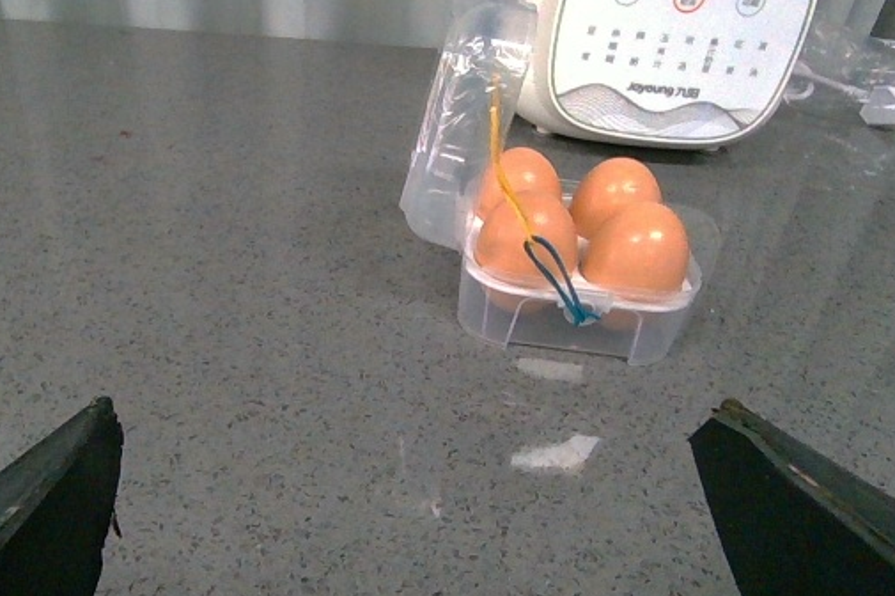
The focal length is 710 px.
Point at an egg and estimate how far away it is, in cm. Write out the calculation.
Location: (638, 252)
Opposite edges: (625, 295), (656, 202)
Apparent span = √((656 - 625)² + (295 - 202)²) = 98 px
Real span ≈ 4.4 cm
Distance = focal length × real span / apparent span = 710 × 4.4 / 98 = 31.9 cm
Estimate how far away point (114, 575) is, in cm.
21.4
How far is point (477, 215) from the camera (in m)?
0.319
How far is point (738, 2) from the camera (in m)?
0.440
